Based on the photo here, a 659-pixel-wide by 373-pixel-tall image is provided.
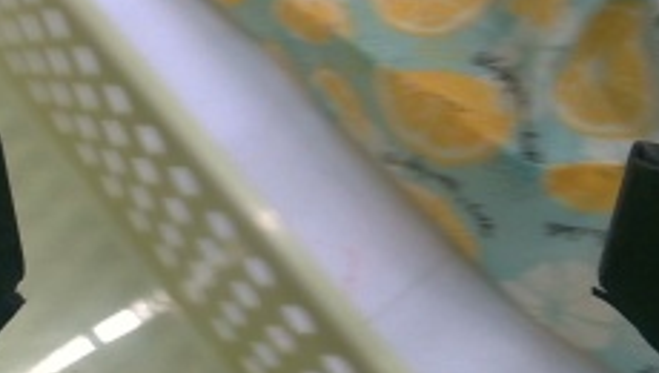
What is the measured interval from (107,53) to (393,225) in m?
0.135

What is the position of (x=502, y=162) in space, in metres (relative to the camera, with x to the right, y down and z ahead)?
(0.054, -0.007, 0.203)

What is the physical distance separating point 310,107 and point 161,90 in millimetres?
120

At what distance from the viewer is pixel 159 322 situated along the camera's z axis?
8.04 inches

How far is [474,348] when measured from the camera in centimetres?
23.7

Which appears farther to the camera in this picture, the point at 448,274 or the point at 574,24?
the point at 448,274

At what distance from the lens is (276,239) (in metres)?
0.143

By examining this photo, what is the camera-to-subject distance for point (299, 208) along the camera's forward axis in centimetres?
24.3

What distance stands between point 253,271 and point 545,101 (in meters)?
0.112

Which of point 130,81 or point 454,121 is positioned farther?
point 454,121

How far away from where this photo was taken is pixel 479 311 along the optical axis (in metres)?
0.246

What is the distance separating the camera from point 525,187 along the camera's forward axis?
205mm

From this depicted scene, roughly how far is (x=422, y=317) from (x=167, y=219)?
108 mm

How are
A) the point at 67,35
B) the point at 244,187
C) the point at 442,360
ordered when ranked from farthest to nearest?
the point at 442,360
the point at 67,35
the point at 244,187

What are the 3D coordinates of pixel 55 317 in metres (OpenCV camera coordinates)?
(-0.090, 0.043, 0.195)

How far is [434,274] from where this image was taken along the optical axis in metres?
0.247

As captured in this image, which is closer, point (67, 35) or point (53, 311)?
point (67, 35)

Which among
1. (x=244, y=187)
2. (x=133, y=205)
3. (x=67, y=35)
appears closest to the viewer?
(x=244, y=187)

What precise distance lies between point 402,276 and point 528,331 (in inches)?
2.16

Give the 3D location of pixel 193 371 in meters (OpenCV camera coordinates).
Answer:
(-0.045, 0.061, 0.200)

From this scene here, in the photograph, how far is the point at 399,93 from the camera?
22.1 centimetres

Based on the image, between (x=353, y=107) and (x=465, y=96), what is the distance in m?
0.044

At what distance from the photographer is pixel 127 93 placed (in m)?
0.159
